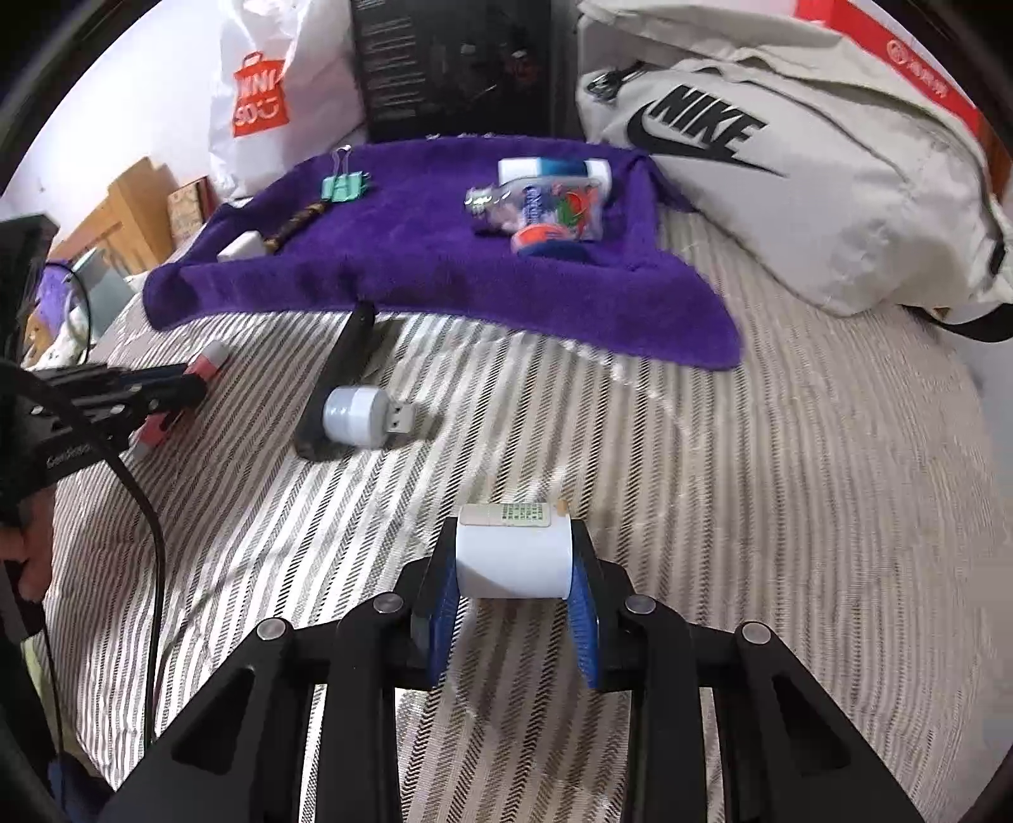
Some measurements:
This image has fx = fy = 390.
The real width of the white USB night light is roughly 2.3 centimetres.
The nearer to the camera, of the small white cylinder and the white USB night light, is the small white cylinder.
